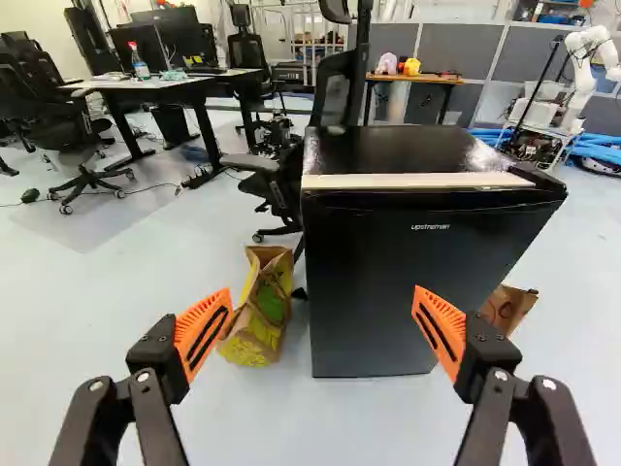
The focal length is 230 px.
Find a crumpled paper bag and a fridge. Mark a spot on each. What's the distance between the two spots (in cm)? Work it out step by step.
Crumpled paper bag: pixel (263, 315), depth ≈ 90.6 cm
Fridge: pixel (383, 267), depth ≈ 48.6 cm
Gap across the image ≈ 42.5 cm
Depth gap = 90.6 − 48.6 = 42.0 cm
Total distance = √(gap across the image² + depth gap²) = √(42.5² + 42.0²) = 59.8 cm
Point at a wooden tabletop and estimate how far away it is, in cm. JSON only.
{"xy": [438, 80], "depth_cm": 224.1}
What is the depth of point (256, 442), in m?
0.75
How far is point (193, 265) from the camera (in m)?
1.36
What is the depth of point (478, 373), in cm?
11.0
